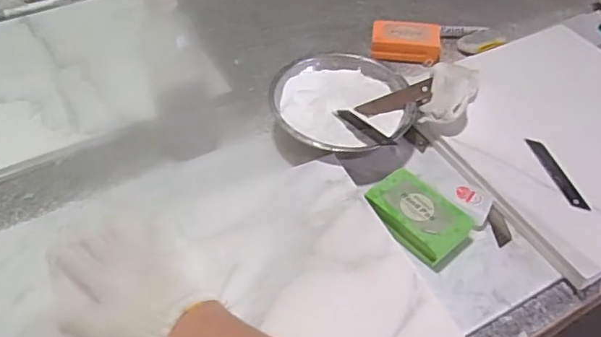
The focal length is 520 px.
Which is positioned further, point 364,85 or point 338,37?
point 338,37

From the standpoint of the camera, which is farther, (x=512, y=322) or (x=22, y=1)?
(x=22, y=1)

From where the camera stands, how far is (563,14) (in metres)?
0.808

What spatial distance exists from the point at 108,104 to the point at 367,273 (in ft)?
1.239

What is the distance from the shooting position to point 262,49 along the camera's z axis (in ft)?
2.456

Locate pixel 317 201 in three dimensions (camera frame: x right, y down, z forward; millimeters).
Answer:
(16, 33, 525)

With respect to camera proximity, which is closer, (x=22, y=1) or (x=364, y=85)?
(x=364, y=85)

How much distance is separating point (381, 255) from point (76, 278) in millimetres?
275

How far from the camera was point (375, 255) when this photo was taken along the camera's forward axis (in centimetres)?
48.9

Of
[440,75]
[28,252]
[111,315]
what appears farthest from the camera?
[440,75]

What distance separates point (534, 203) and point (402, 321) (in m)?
0.202

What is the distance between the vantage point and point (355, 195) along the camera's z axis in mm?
537

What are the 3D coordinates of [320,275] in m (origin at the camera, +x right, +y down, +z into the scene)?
(0.017, 0.095, 0.469)

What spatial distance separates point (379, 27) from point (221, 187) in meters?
0.356

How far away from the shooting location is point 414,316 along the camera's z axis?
45.9cm

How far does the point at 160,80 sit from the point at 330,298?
0.354 metres

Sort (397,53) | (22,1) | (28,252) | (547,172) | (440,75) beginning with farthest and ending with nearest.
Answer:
(22,1), (397,53), (440,75), (547,172), (28,252)

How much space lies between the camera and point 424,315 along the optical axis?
18.10 inches

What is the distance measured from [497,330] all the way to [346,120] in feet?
0.857

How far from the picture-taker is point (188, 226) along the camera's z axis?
49.0 cm

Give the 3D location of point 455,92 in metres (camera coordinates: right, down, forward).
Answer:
(0.175, -0.087, 0.596)

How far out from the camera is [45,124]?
608 millimetres

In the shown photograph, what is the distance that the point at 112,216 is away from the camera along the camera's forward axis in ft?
1.694
